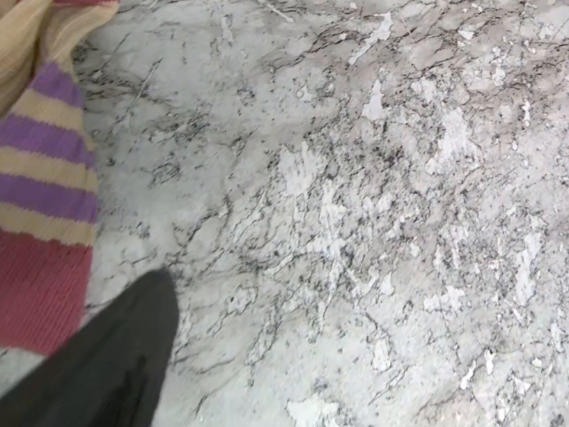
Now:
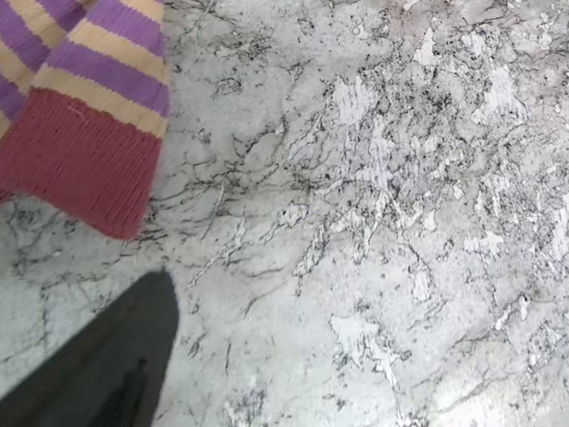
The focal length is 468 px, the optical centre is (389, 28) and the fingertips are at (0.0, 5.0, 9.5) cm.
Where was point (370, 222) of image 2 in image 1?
[323, 295]
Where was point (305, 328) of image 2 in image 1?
[260, 419]
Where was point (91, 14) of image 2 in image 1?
out of view
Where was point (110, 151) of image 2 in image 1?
[33, 271]
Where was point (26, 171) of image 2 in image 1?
out of view
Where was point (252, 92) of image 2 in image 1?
[192, 175]
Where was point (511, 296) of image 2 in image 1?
[476, 351]
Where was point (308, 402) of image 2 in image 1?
out of view
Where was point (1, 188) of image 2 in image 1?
out of view
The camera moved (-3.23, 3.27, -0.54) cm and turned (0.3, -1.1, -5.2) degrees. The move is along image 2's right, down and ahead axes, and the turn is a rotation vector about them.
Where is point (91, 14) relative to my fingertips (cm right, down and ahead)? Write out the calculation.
In image 1: out of view, so can't triangulate
Depth ≈ 19.5 cm
Right of the camera = (x - centre x) · depth / focal length = (91 - 389) · 19.5 / 468 = -12.4 cm
Down from the camera = (y - centre y) · depth / focal length = (14 - 28) · 19.5 / 468 = -0.6 cm
Offset = (right, down, depth) - fingertips = (-12.4, -0.6, 19.5) - (0.0, 5.0, 9.5) = (-12.4, -5.6, 10.0) cm
Between the fingers? no
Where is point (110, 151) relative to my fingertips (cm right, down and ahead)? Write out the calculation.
In image 1: (33, 271)
Lens distortion: small, but non-square pixels can throw off triangulation
Depth ≈ 20.5 cm
Right of the camera ≈ -12.3 cm
Down from the camera ≈ 5.0 cm
Offset = (right, down, depth) - fingertips = (-12.3, 5.0, 20.5) - (0.0, 5.0, 9.5) = (-12.3, 0.0, 11.0) cm
Between the fingers? no
